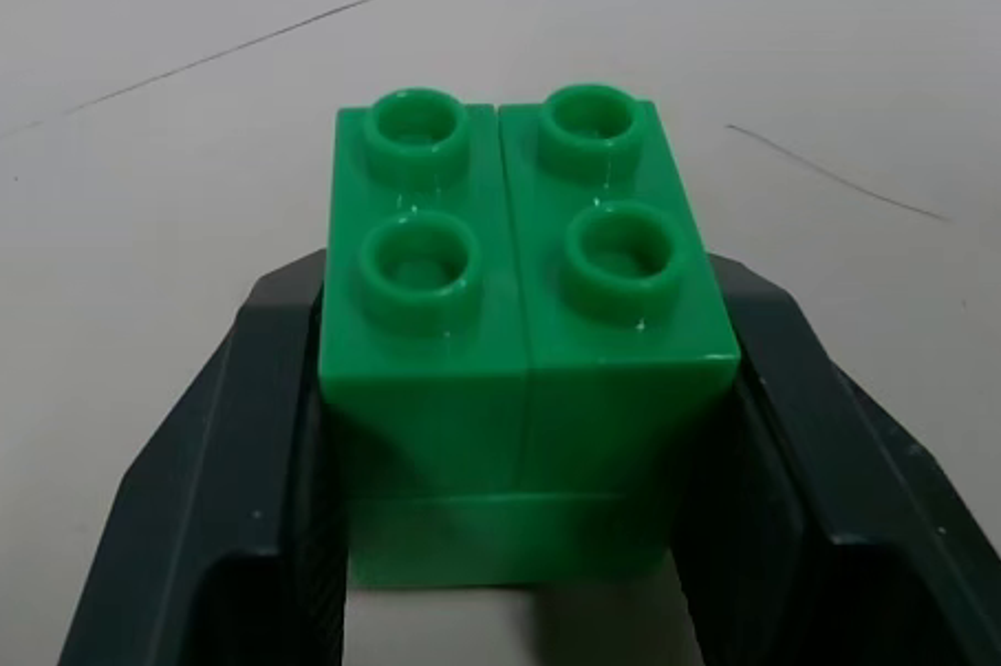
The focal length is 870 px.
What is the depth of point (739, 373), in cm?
7.0
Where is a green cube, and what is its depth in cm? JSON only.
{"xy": [422, 369], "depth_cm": 6.7}
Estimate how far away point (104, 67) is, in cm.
16.3
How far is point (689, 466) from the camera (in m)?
0.077
